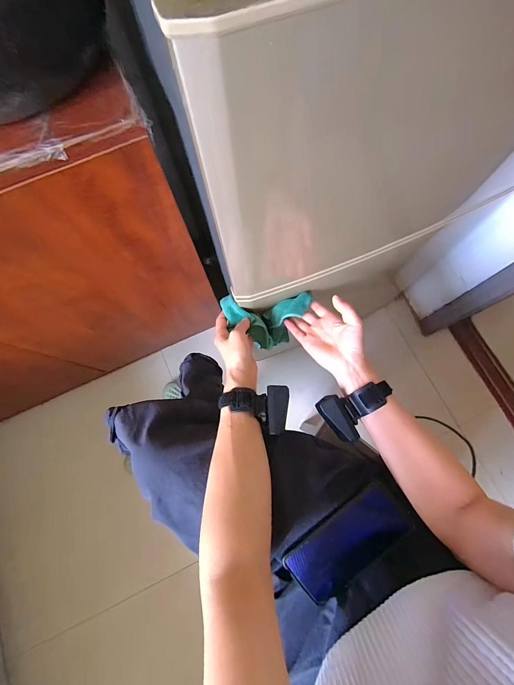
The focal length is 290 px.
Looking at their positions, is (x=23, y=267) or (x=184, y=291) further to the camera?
(x=184, y=291)

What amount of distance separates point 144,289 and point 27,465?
91.8 centimetres

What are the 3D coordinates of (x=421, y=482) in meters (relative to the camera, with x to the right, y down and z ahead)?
(0.206, 0.175, 0.365)

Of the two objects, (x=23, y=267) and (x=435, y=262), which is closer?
(x=23, y=267)

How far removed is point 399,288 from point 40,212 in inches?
39.28

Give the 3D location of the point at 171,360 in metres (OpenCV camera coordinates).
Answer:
(-0.323, 0.067, 1.103)

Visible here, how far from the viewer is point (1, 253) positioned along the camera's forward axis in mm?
438

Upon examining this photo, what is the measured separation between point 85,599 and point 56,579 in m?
0.120

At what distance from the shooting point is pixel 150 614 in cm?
105.9

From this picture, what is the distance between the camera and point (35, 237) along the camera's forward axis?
422 millimetres

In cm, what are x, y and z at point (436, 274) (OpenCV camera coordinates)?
(54.6, -20.6, 88.6)

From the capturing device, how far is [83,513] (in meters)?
1.116

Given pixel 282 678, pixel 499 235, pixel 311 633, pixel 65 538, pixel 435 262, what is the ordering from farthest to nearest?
1. pixel 65 538
2. pixel 435 262
3. pixel 499 235
4. pixel 311 633
5. pixel 282 678

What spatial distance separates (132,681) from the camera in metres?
0.951

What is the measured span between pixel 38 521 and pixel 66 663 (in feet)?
1.396

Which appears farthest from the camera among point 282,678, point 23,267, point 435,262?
point 435,262

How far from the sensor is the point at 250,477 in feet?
1.130

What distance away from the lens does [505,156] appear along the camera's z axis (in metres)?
0.549

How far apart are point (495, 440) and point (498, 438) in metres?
0.012

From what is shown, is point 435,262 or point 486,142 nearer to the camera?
point 486,142

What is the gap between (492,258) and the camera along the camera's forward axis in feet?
2.388

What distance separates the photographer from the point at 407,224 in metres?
0.812

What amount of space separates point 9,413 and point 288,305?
108.6 centimetres
